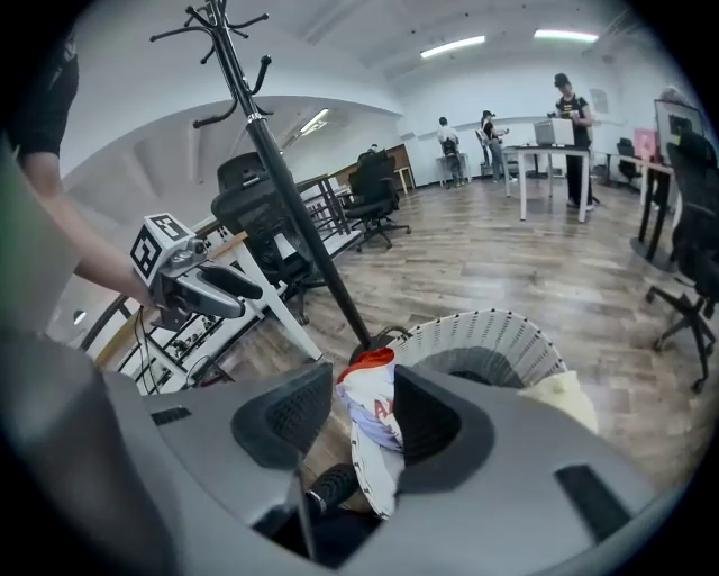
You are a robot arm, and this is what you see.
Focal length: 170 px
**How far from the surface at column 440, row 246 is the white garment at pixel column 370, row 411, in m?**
1.484 meters

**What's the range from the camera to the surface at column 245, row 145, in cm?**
365.2 centimeters

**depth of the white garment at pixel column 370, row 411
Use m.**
0.264 meters

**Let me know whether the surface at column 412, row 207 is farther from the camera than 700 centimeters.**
no

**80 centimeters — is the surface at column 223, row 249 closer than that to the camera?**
yes

